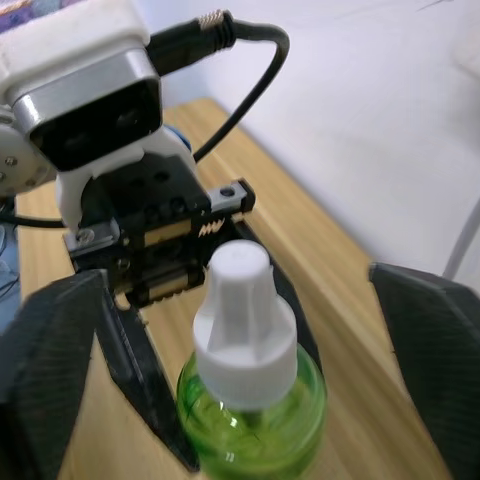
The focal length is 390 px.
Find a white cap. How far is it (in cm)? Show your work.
Position in the image: (244, 330)
Endpoints: (193, 328), (294, 322)
Size in pixels = sqrt((294 - 193)^2 + (328 - 322)^2) = 101 px
Actual size ≈ 2.6 cm
Distance from the camera = focal length * actual size / size in pixels = 390 * 2.6 / 101 = 10.0 cm
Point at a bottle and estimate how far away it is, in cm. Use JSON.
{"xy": [251, 389], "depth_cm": 9.8}
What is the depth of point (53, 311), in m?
0.074
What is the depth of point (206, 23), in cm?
12.1
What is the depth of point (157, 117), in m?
0.127
